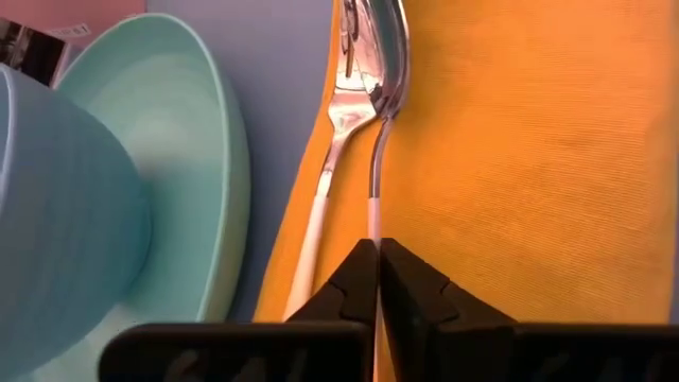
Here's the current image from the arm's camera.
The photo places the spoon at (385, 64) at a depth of 4.6 inches.
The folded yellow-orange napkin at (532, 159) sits 3.9 inches from the camera.
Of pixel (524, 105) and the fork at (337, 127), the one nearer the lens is pixel (524, 105).
